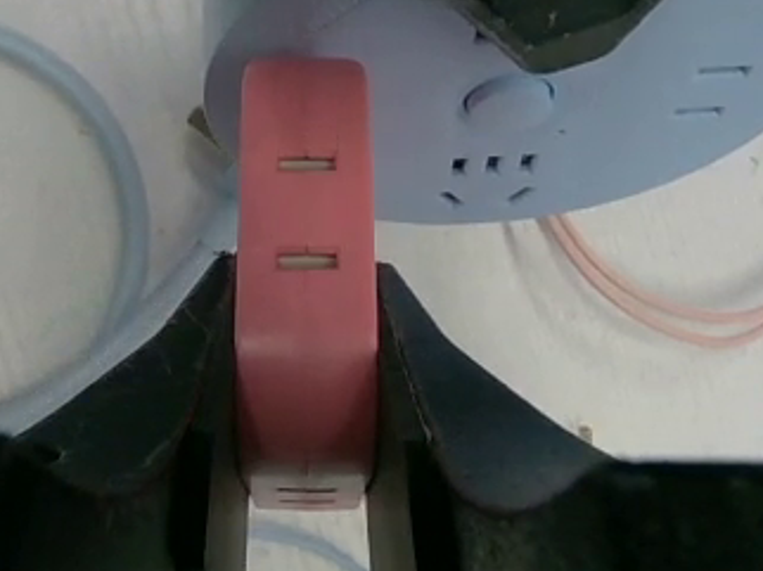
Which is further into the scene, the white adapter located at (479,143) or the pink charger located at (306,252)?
The white adapter.
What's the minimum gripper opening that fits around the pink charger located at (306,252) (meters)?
Approximately 0.017 m.
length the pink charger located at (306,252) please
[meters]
Approximately 0.063 m.
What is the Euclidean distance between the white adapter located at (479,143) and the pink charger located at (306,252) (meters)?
Approximately 0.053 m.
